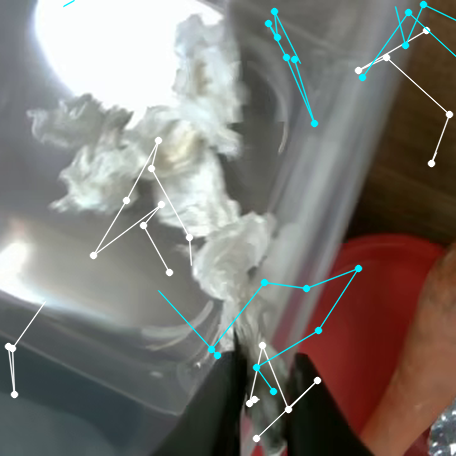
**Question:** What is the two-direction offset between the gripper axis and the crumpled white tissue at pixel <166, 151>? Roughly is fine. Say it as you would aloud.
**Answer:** Two inches left, one inch up

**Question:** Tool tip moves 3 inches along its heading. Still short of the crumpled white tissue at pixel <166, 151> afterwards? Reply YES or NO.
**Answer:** YES

